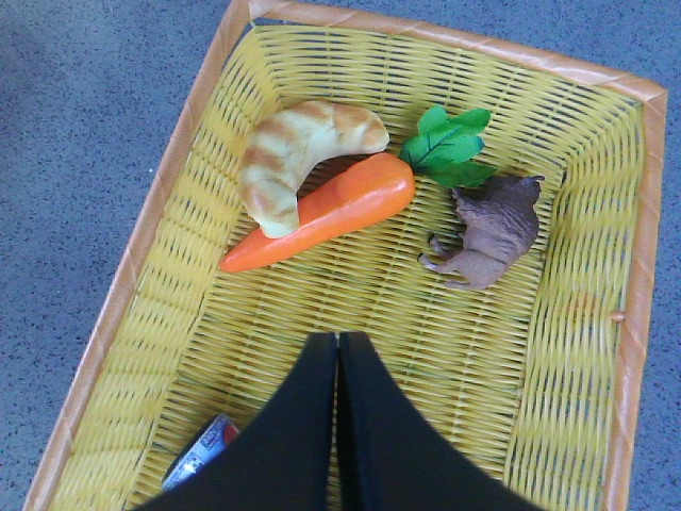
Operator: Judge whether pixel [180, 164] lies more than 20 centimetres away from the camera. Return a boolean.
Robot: True
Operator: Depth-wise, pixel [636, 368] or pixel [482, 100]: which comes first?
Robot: Pixel [636, 368]
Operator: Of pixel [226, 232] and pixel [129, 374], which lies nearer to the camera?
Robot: Pixel [129, 374]
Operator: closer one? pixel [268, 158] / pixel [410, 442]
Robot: Pixel [410, 442]
